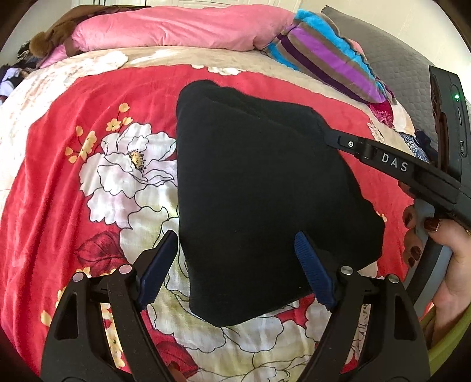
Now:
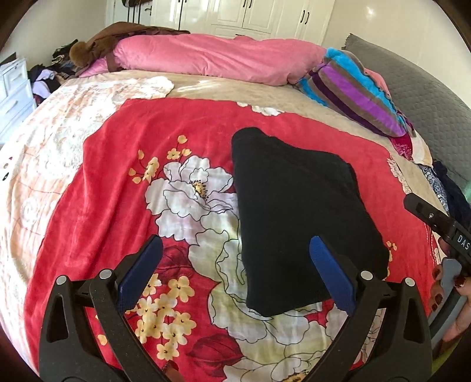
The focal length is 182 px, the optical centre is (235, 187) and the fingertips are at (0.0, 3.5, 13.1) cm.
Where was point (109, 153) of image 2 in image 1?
[50, 135]
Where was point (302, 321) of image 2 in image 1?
[272, 323]
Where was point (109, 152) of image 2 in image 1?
[49, 135]
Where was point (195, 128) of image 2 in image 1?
[140, 93]
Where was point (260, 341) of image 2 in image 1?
[217, 349]
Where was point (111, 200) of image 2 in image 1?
[46, 186]
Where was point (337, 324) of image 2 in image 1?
[320, 321]
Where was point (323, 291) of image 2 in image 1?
[305, 285]
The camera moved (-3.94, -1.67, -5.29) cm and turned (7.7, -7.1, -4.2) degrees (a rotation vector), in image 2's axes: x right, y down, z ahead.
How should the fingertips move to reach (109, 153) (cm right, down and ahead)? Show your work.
Match in image 1: (50, 135)
Lens distortion: too large to triangulate
Depth by eye ≈ 24.6 cm
Right of the camera ≈ -20.9 cm
Down from the camera ≈ -5.6 cm
From the fingertips = (right, down, depth) − fingertips = (-20.9, -5.6, 24.6) − (0.0, 3.5, 13.1) = (-20.9, -9.1, 11.5) cm
Between the fingers? no
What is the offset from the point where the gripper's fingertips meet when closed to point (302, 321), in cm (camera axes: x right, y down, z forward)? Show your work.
Match in image 1: (272, 323)
Lens distortion: too large to triangulate
Depth by eye ≈ 15.6 cm
Right of the camera ≈ 7.7 cm
Down from the camera ≈ 15.6 cm
From the fingertips = (right, down, depth) − fingertips = (7.7, 15.6, 15.6) − (0.0, 3.5, 13.1) = (7.7, 12.1, 2.5) cm
Between the fingers? no
